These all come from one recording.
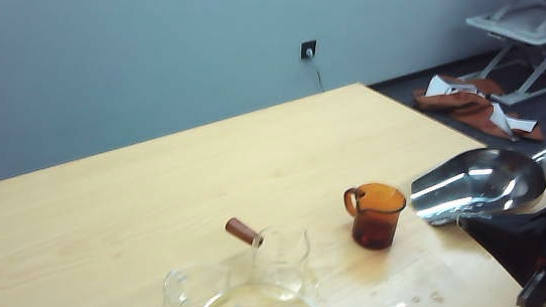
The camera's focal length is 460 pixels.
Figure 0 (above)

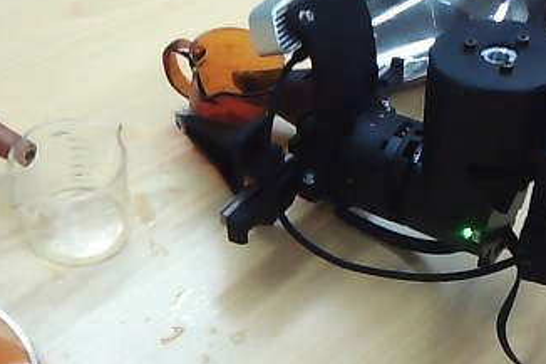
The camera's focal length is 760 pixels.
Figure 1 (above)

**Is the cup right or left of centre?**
left

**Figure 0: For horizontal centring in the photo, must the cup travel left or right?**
left

